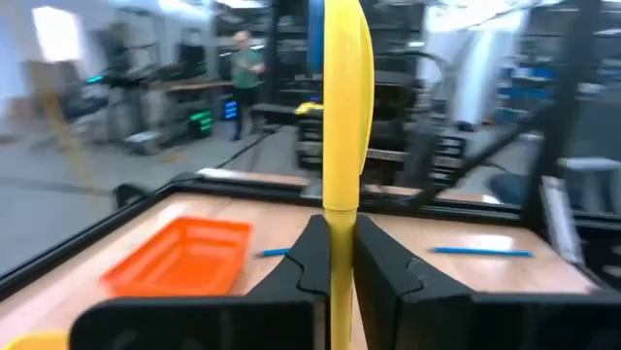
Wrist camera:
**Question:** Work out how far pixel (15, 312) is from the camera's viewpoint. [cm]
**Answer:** 33 cm

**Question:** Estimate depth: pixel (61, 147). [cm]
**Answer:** 389 cm

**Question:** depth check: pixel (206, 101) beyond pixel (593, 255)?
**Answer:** yes

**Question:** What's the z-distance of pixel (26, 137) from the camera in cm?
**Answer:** 380 cm

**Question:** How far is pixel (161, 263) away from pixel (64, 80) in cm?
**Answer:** 467 cm

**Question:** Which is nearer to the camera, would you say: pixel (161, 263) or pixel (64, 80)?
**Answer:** pixel (161, 263)

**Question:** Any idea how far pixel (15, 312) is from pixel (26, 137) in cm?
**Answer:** 475 cm

